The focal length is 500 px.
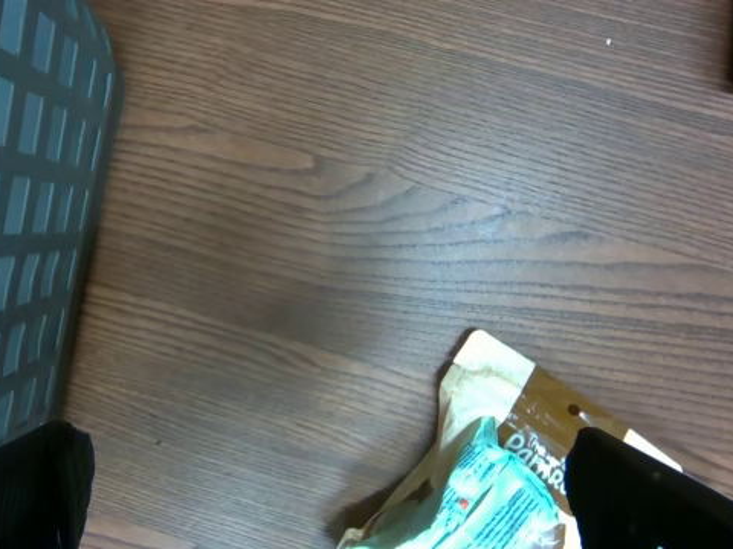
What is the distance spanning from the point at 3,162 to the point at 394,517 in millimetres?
289

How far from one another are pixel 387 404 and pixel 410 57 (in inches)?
9.05

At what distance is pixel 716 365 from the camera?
34.6 centimetres

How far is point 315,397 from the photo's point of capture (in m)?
0.337

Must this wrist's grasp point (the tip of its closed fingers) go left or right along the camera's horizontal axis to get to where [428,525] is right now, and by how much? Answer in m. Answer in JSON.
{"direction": "right", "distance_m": 0.044}

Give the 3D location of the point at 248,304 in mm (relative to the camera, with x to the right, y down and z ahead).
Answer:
(-80, 20, 330)

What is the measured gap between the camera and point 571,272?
337 millimetres

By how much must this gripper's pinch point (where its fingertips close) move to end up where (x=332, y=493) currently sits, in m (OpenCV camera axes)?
(-0.015, 0.119, 0.249)

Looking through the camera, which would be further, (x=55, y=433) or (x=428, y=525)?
(x=428, y=525)

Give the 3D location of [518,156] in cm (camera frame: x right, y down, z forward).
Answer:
(9.7, -7.6, 32.9)

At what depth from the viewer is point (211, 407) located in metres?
0.335

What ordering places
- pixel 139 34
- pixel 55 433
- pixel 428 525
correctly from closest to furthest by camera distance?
pixel 55 433 → pixel 428 525 → pixel 139 34

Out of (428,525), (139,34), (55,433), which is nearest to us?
(55,433)

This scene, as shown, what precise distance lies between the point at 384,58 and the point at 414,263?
0.134 meters

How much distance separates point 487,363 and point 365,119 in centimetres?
17.6

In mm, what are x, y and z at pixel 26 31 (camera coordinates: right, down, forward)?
(-141, -101, 192)

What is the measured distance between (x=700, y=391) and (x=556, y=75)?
230mm

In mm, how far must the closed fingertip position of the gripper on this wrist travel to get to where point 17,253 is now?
209

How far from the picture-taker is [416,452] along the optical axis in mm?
343

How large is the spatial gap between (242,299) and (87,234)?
10.8 cm

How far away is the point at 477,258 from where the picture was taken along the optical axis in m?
0.333

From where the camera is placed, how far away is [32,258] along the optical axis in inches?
9.46

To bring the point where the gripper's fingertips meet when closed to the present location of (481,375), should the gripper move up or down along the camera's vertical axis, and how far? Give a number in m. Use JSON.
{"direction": "down", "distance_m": 0.030}

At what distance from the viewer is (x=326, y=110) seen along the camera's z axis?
32.2cm

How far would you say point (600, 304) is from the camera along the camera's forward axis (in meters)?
0.339

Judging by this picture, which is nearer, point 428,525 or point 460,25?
point 428,525
